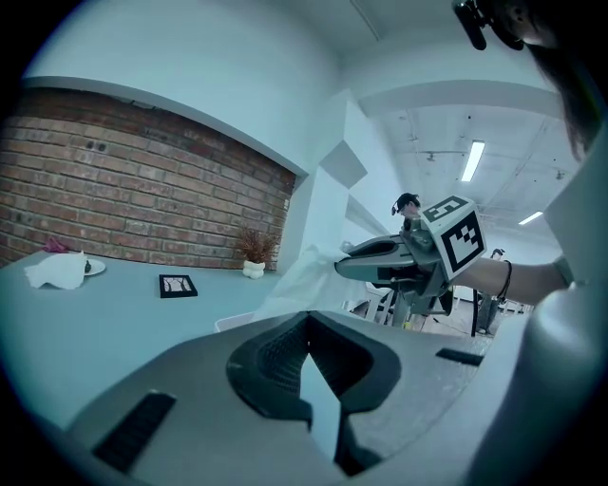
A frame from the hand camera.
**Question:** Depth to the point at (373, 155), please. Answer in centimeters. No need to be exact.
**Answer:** It's about 160 centimeters away.

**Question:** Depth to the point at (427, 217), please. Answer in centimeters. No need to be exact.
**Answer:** It's about 14 centimeters away.

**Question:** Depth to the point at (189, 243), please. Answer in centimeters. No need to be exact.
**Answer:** It's about 57 centimeters away.

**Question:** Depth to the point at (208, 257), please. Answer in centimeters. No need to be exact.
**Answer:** It's about 64 centimeters away.

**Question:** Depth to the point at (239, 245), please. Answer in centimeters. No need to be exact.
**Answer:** It's about 76 centimeters away.

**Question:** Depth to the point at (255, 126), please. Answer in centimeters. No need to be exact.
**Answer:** It's about 56 centimeters away.

